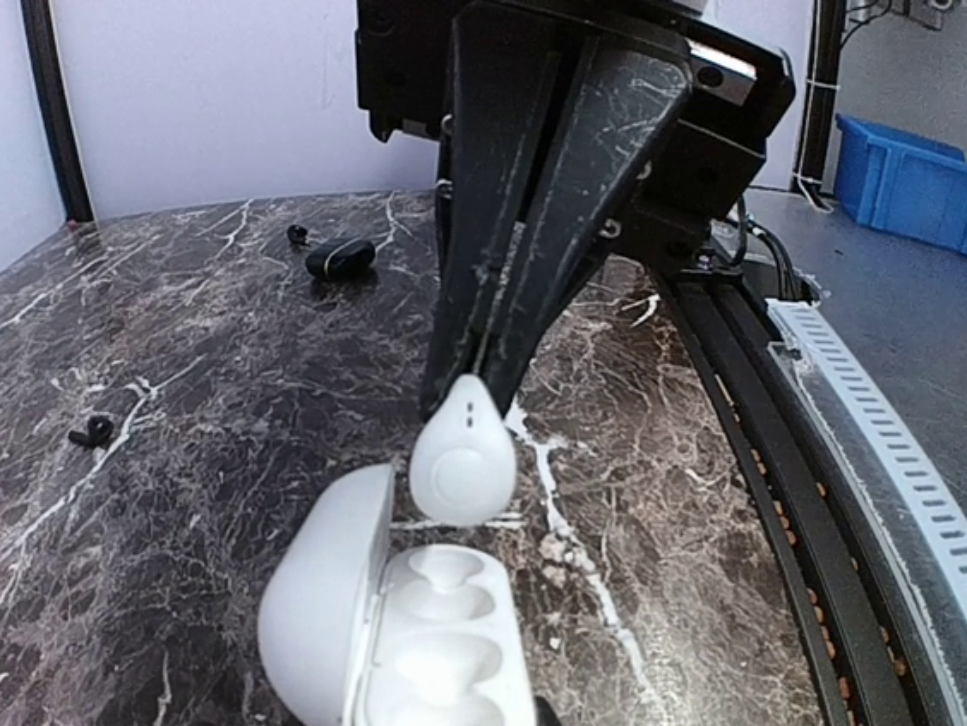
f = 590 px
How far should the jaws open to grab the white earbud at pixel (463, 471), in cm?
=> Around 1.5 cm.
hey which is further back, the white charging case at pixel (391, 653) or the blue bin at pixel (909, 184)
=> The blue bin.
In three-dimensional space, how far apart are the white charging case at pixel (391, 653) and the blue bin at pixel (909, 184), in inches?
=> Around 29.5 in.
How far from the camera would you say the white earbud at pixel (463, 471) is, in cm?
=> Around 8.4 cm.
